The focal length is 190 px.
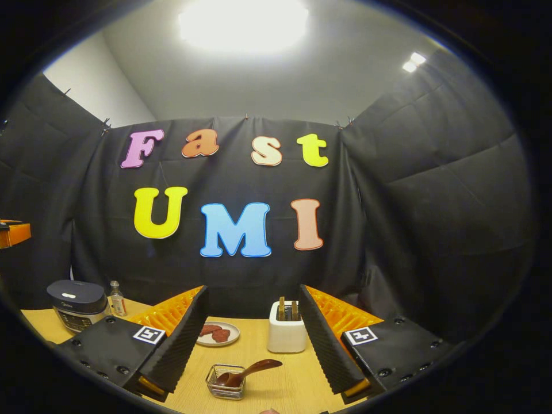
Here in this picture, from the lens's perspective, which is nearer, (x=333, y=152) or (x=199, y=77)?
(x=333, y=152)

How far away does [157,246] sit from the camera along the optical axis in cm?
80.2

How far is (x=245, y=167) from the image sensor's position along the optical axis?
102.6 cm

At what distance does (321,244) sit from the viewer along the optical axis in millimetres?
972

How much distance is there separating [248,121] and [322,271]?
1.197 m

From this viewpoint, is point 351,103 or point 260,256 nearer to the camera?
point 260,256

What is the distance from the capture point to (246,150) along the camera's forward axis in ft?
3.494

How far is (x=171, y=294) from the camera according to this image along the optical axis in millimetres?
748

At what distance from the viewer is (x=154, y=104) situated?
208.8 centimetres

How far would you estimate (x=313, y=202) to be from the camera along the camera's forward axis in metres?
1.028

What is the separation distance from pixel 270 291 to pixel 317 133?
1203mm

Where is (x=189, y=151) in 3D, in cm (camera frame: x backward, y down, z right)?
(-99.8, -39.5, -52.5)

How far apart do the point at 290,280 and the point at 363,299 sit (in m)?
0.425

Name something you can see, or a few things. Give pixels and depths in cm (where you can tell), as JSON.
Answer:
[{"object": "small wire basket", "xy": [225, 390]}, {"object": "white chopstick holder", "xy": [287, 336], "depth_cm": 40.0}, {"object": "wooden spoon", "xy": [246, 372]}]

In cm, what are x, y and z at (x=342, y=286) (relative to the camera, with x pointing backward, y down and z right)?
(-89.6, 49.5, 38.8)

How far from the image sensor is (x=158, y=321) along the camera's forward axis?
68 mm

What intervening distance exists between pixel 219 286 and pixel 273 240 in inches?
15.32

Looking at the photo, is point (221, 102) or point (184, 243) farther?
point (221, 102)
